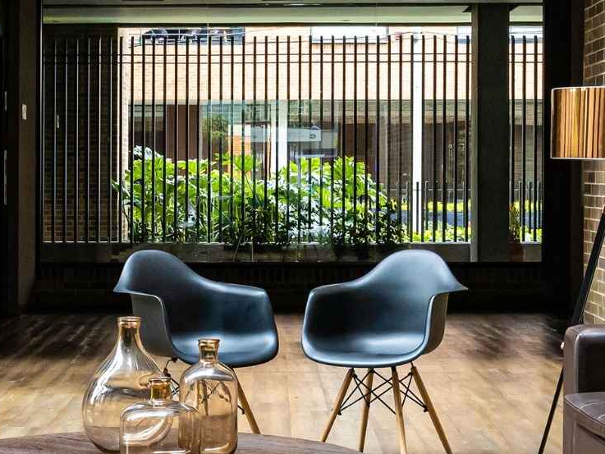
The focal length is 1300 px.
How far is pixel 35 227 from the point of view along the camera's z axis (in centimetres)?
1103

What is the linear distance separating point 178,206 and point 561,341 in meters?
4.65

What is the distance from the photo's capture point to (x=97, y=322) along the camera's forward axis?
10208 mm

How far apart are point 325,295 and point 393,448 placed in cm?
68

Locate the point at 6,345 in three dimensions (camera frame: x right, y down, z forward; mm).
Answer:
(-1962, 782, 8484)

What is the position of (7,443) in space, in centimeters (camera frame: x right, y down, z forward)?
(-75, 55, 324)

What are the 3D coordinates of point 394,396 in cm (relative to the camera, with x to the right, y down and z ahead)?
(35, 65, 501)

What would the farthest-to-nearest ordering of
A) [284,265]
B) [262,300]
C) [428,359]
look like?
[284,265]
[428,359]
[262,300]

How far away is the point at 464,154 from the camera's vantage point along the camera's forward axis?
13.1m

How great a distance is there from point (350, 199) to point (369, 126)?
89 cm

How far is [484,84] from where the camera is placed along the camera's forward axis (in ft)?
42.2

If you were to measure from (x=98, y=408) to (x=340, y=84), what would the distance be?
1055cm

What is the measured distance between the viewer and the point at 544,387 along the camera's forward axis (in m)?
6.82

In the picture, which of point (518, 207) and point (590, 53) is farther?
point (518, 207)

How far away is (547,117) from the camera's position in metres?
11.1

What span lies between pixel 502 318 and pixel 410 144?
2783 mm

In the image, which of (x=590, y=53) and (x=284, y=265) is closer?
(x=590, y=53)

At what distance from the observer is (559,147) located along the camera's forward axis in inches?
200

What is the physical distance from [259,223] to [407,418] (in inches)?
253

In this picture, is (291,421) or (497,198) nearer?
(291,421)

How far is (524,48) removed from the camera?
513 inches

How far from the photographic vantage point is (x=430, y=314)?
4894mm

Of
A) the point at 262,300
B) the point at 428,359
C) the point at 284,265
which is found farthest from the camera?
the point at 284,265
